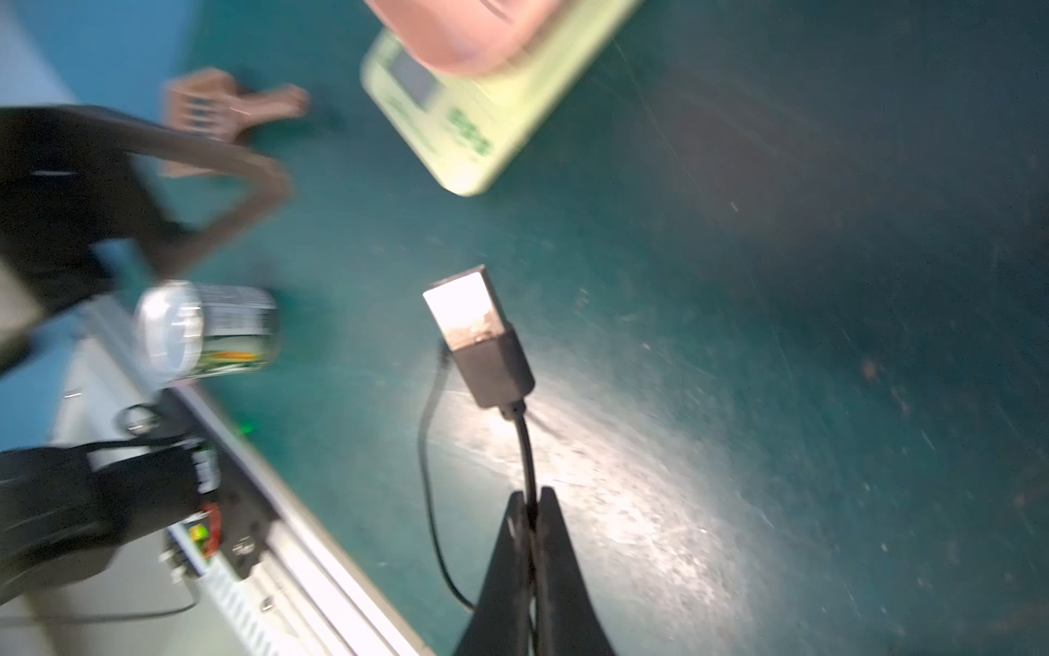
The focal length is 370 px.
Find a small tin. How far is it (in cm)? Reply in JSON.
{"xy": [205, 326], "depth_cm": 27.8}
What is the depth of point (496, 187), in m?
0.251
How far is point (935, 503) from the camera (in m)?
0.162
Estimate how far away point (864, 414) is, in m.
0.172
